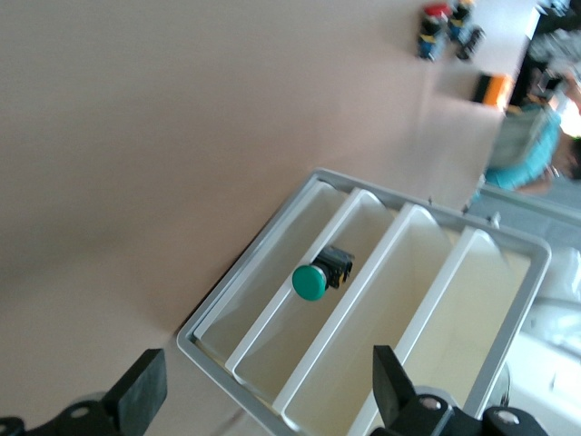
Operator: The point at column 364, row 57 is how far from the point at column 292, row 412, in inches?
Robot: Around 17.2 in.
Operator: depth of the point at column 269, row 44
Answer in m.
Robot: About 0.348 m.
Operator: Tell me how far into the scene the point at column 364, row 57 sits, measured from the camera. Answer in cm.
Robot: The point at column 364, row 57 sits about 47.7 cm away.
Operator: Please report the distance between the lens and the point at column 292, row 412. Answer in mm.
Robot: I'd estimate 311 mm.
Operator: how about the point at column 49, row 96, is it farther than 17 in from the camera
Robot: no
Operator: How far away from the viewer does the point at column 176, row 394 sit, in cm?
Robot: That's 44.8 cm.
